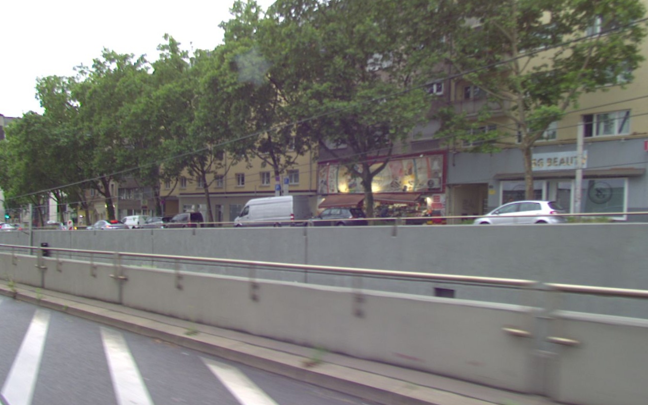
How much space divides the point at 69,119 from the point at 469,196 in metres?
45.9

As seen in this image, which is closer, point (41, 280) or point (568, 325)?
point (41, 280)

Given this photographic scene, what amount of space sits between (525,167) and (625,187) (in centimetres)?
612

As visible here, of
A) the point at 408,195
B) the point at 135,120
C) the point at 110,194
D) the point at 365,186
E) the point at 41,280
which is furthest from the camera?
the point at 110,194

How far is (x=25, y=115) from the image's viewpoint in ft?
169

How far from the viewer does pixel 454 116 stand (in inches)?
1137

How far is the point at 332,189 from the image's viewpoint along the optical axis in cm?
4276

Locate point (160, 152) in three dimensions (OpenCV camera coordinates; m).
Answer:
(-14.19, -4.18, 43.02)

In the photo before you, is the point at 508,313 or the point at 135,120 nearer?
the point at 508,313

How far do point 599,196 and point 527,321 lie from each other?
20424 mm

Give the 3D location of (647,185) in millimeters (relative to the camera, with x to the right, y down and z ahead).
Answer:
(16909, -860, 27779)

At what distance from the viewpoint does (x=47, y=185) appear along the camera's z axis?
214 feet

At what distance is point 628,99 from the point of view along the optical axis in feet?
93.6

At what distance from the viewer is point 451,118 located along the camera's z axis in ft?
95.8

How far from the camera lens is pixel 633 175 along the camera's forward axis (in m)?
28.3

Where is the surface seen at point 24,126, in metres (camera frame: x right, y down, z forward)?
(-31.18, -7.72, 50.81)

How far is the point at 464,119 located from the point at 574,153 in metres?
7.36

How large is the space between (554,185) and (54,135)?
155 feet

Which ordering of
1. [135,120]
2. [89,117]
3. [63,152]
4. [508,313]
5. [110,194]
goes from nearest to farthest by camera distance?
[508,313]
[135,120]
[89,117]
[63,152]
[110,194]

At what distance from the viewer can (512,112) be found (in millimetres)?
32779

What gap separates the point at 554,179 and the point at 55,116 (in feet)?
165

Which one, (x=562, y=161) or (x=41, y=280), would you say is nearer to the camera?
(x=41, y=280)

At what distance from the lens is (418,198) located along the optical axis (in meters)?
37.5
